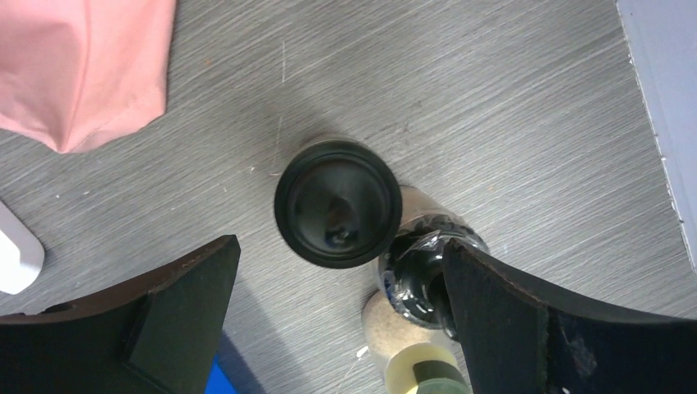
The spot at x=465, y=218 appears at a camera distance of 28.7 cm.
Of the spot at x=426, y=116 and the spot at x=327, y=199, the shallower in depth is the spot at x=327, y=199.
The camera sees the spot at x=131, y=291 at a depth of 8.7 cm.
